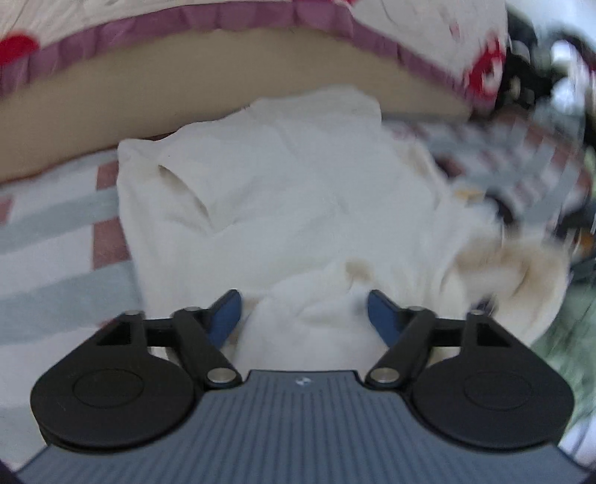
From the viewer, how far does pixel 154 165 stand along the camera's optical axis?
327mm

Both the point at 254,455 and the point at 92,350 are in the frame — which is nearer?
the point at 254,455

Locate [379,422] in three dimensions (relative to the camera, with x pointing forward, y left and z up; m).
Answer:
(0.046, -0.016, -0.038)

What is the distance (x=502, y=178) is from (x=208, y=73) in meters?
0.746

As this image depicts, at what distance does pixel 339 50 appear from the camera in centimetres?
40.0

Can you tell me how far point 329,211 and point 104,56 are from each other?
36.7cm

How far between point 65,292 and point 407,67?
0.691 metres

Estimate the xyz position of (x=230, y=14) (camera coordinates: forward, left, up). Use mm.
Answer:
(279, 95, 297)

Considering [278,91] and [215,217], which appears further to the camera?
[278,91]

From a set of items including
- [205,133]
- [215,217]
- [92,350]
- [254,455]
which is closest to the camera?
[254,455]

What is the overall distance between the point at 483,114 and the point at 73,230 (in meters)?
1.159

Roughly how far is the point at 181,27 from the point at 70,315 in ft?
1.195

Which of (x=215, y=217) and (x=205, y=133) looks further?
(x=205, y=133)

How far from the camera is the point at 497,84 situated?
662 millimetres

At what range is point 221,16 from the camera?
0.911 feet

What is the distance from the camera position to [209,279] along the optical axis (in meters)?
0.254

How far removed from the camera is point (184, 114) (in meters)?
0.373

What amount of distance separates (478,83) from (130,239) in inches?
37.03

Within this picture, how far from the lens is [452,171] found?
0.544 metres

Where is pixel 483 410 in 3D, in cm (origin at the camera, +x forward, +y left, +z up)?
(4.3, -4.1, -3.9)

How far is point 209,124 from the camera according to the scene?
0.403 metres

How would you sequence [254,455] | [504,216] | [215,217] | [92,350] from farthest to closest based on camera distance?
[504,216] > [215,217] > [92,350] > [254,455]

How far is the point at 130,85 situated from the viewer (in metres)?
0.292
